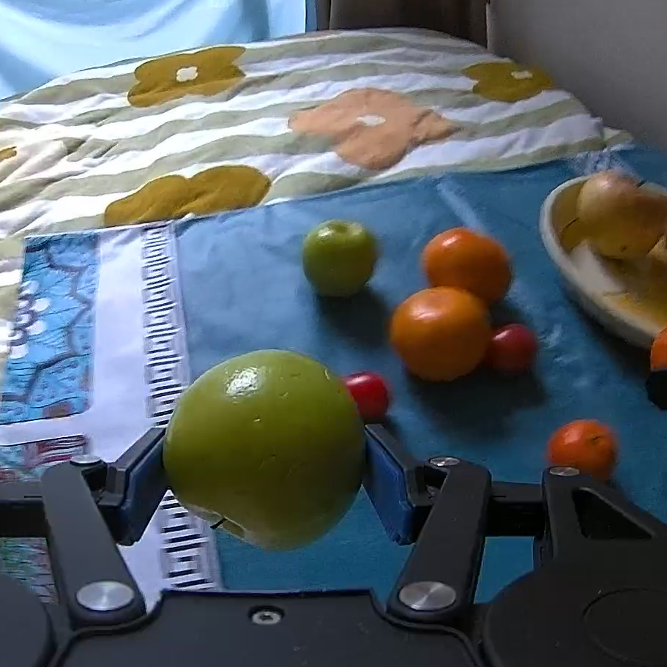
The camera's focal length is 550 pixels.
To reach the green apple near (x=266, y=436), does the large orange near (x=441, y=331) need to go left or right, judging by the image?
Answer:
left
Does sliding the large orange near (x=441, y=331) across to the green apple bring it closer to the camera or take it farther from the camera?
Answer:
closer
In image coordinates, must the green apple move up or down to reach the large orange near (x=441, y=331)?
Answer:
up
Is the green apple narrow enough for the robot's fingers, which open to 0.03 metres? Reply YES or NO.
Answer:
NO
